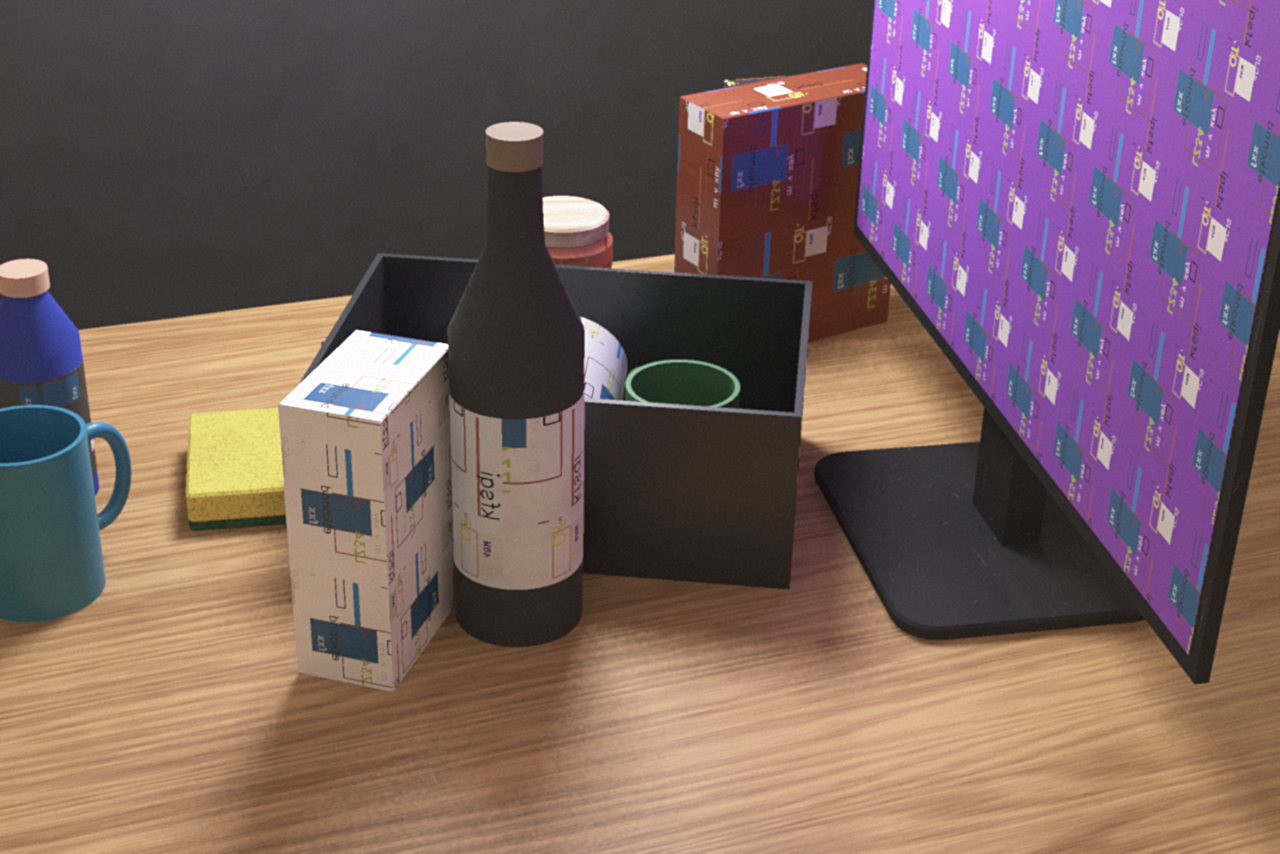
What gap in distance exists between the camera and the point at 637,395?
1.217 meters

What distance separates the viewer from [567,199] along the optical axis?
1352 millimetres

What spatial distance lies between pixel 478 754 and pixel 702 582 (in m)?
0.214

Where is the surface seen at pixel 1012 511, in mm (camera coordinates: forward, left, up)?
(1180, -233, -53)

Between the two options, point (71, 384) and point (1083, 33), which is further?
point (71, 384)

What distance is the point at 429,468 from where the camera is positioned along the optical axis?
3.465ft

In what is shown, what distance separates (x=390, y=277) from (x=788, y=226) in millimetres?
306

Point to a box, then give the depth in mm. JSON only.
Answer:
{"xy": [780, 192], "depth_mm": 1393}

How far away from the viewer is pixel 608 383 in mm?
1199

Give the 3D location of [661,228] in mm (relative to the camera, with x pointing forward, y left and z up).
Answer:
(1949, -22, 205)

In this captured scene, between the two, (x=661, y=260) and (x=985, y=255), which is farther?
(x=661, y=260)

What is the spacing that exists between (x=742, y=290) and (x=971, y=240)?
0.174m

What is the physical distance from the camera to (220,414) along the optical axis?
128.8 centimetres

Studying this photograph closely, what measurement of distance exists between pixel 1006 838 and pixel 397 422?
38.1 cm

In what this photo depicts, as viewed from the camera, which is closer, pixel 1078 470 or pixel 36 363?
pixel 1078 470

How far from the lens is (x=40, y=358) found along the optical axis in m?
1.170

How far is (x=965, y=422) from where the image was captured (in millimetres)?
1361

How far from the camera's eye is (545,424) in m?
1.035
